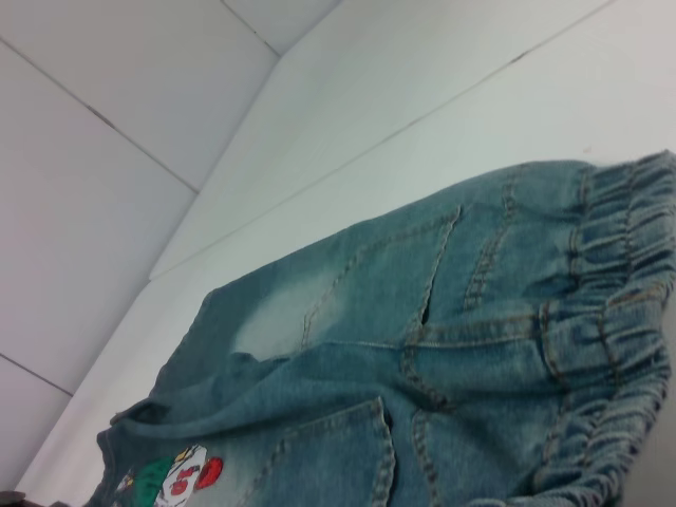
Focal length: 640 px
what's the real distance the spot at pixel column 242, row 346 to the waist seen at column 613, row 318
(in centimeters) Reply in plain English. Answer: Straight line: 34.9 cm.
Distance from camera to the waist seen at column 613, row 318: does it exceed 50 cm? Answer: no
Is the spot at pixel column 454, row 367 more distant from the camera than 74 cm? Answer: no
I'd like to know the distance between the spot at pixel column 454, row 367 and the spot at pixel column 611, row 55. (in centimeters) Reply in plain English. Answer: I'd say 22.7 cm.
